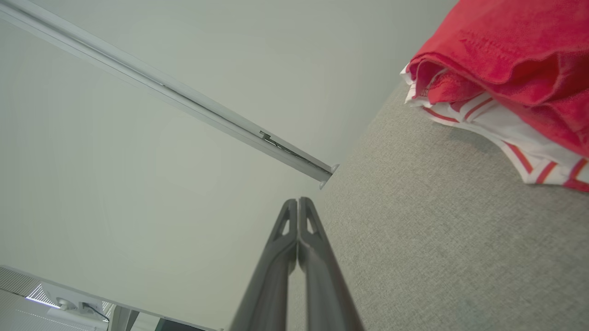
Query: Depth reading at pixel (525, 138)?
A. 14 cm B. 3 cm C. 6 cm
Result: A
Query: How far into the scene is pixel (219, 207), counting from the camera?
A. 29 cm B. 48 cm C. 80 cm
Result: C
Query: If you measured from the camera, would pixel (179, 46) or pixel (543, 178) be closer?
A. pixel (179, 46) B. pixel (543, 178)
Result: B
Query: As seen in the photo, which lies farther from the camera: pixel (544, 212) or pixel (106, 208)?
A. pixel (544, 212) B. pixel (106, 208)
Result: B
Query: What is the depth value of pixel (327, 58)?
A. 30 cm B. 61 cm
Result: B
